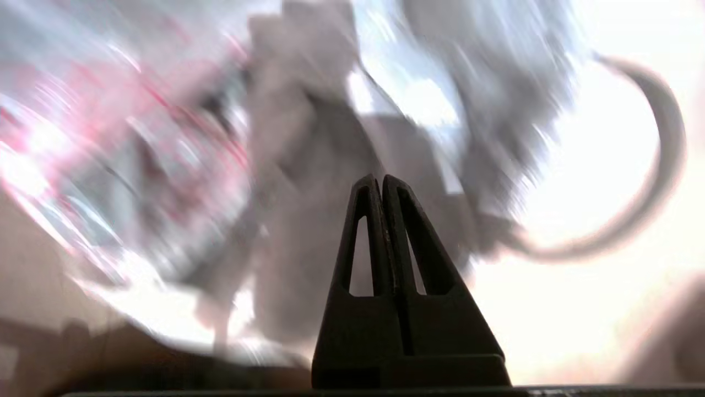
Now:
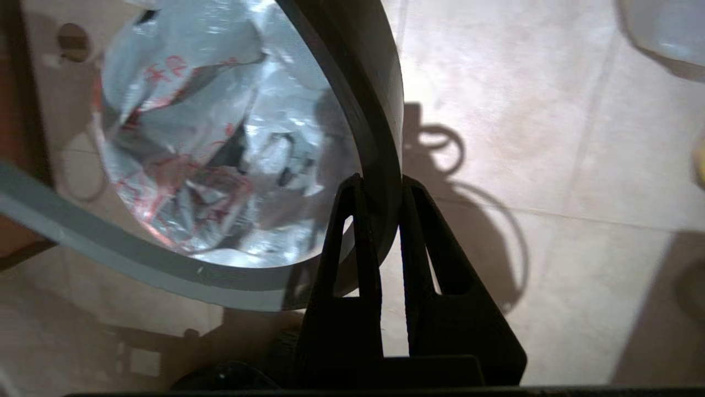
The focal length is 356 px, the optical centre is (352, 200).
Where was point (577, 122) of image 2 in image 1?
[653, 144]
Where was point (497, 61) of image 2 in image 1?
[590, 41]
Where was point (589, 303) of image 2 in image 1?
[590, 351]
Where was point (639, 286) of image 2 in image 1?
[646, 340]
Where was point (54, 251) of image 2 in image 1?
out of view
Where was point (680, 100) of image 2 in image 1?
out of view
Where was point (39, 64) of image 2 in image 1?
out of view
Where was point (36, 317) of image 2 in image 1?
out of view
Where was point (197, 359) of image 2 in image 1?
[80, 361]
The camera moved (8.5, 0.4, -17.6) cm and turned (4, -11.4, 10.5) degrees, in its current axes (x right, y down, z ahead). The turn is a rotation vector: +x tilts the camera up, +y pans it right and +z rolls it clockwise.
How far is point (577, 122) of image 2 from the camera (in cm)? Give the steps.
Match in image 1: (653, 144)
Lens distortion: small
Without the rotation = (653, 144) rotated by (-4, 11.4, -10.5) degrees = (776, 88)
Disparity in x = 776 - 577 = 199 px
Pixels from centre = 776 - 352 = 424 px
Depth = (focal length * move right - pixels from centre * move ahead) / disparity = (356 * 8.5 - 424 * (-17.6)) / 199 = (3026 - (-7462.4)) / 199 = 10488.4 / 199 = 52.7 cm
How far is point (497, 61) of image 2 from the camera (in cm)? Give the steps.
Match in image 1: (590, 41)
Lens distortion: small
Without the rotation = (590, 41) rotated by (-4, 11.4, -10.5) degrees = (660, -5)
Disparity in x = 660 - 497 = 163 px
Pixels from centre = 660 - 352 = 308 px
Depth = (focal length * move right - pixels from centre * move ahead) / disparity = (356 * 8.5 - 308 * (-17.6)) / 163 = (3026 - (-5420.8)) / 163 = 8446.8 / 163 = 51.8 cm
